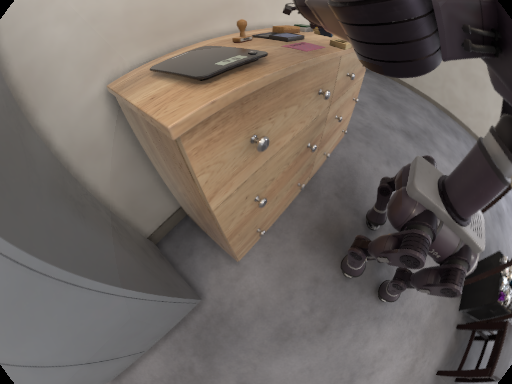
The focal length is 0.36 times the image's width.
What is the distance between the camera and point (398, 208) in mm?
451

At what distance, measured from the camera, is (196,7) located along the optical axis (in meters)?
0.389

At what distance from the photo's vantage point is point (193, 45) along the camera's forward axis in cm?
46.5

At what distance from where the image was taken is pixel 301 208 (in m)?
1.044

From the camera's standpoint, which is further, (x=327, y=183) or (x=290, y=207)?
(x=327, y=183)

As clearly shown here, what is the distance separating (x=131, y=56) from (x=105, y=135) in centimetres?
26.6

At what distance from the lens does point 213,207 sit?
0.387 metres

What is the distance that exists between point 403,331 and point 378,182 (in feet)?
3.292

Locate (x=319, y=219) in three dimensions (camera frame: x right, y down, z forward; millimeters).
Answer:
(359, 155, 1001)

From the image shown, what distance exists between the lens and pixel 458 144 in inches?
57.73

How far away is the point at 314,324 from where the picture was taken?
27.36 inches

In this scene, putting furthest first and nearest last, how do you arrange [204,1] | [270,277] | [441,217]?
[270,277] > [204,1] > [441,217]

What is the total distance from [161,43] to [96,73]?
0.228 meters

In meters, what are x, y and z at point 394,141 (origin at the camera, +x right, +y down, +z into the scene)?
(1.321, -0.482, 1.386)

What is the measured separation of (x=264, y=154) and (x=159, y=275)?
21.49 inches

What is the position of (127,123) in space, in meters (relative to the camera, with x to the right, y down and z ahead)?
(-0.435, -0.232, 0.495)

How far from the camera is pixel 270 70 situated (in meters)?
0.269

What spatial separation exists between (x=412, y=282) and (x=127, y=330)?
96.7 cm

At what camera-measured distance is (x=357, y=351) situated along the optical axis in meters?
0.580

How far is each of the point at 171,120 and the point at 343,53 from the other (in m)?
0.569

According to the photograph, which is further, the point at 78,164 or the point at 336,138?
the point at 336,138

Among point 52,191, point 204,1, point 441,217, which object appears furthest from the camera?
point 204,1

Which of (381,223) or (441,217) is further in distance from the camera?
(381,223)
